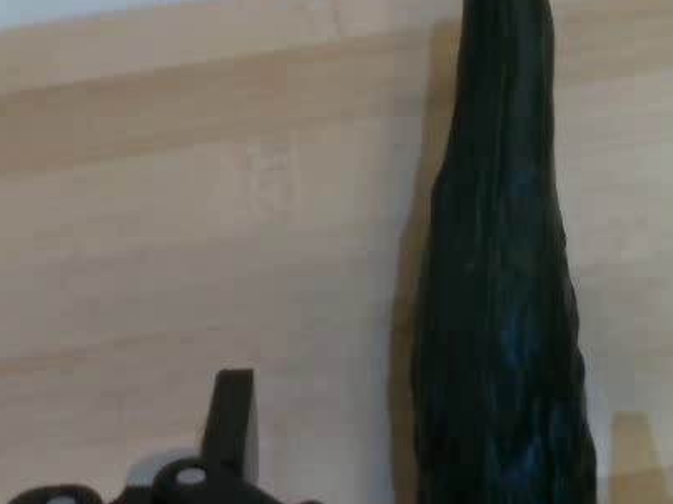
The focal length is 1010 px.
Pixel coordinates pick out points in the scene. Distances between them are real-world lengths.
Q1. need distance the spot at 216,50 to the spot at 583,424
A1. around 13.8 cm

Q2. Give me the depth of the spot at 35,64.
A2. around 27.0 cm

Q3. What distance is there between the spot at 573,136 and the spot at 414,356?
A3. around 8.1 cm

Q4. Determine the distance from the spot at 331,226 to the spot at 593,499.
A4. around 9.1 cm

